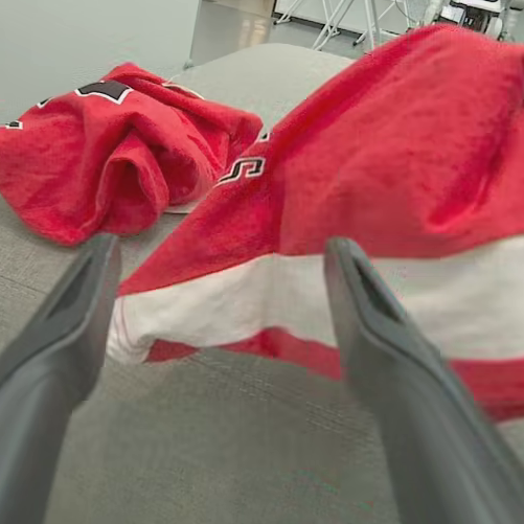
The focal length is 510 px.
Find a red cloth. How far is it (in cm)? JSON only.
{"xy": [124, 145], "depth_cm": 33.3}
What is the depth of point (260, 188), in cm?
21.7
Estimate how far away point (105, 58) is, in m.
1.05
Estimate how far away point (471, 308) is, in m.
0.16
